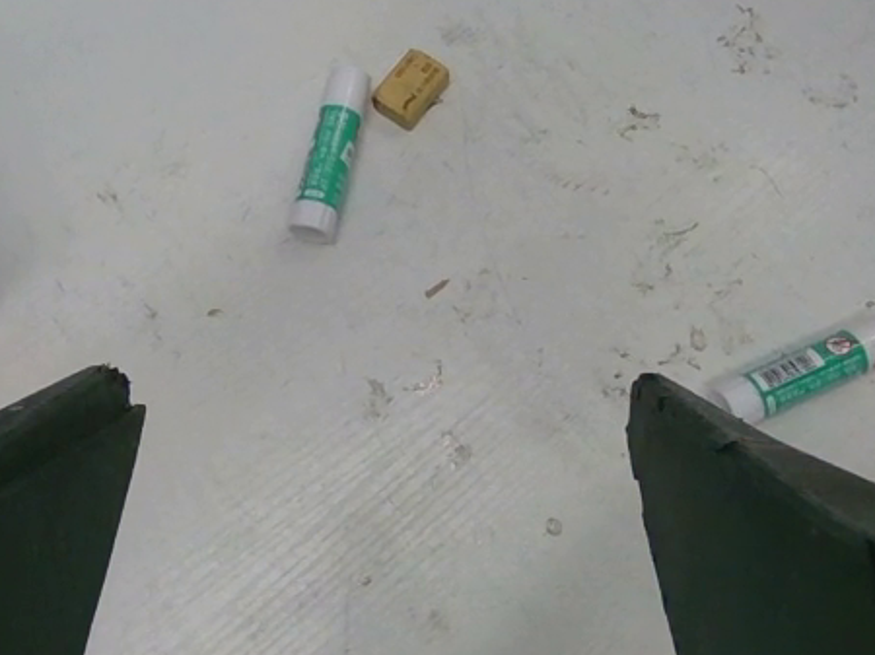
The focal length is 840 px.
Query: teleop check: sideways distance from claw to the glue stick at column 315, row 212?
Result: It's 3.5 centimetres to the left.
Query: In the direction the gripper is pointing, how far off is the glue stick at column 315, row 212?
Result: Something like 17.3 centimetres.
